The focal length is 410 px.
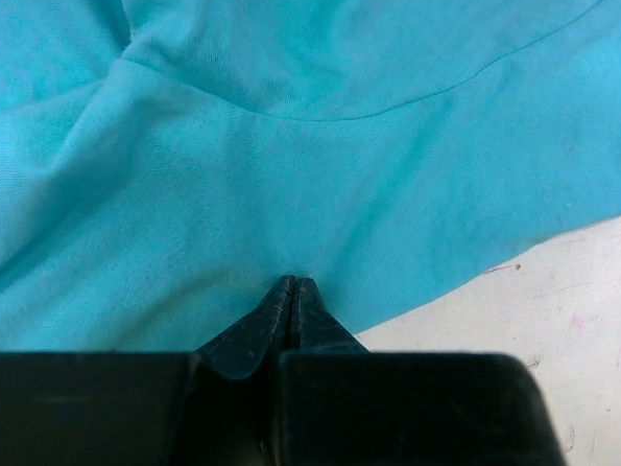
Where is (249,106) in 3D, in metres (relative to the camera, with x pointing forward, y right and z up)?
(0.137, -0.020, 0.042)

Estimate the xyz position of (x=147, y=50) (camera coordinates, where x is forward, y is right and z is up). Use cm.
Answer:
(12.6, -5.0, 5.6)

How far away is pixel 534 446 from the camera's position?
0.030 meters

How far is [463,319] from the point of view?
17.0cm

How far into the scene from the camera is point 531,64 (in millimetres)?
154

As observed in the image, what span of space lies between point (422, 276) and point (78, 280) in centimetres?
12.1

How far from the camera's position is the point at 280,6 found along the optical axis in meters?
0.132

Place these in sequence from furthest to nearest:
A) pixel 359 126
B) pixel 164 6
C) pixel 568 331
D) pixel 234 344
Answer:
1. pixel 568 331
2. pixel 359 126
3. pixel 164 6
4. pixel 234 344

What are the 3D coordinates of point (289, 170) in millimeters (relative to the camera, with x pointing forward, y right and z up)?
(142, -7, 21)

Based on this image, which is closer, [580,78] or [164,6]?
[164,6]

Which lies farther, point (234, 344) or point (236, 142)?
point (236, 142)

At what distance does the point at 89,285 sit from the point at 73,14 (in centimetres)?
8.5

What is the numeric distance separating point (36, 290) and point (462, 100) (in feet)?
0.532

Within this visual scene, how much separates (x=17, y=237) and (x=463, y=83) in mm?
160

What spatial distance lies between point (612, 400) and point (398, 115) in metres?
0.181

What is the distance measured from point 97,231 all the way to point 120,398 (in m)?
0.117

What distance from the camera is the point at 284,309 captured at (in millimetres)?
109

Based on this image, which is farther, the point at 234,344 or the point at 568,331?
the point at 568,331

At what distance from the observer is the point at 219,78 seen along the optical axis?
0.434 ft

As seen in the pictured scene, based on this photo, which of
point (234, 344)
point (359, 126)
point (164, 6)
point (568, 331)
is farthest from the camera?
point (568, 331)

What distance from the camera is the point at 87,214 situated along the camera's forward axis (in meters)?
0.133

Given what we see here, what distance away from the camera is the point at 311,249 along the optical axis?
0.147 metres

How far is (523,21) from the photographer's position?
0.487 ft
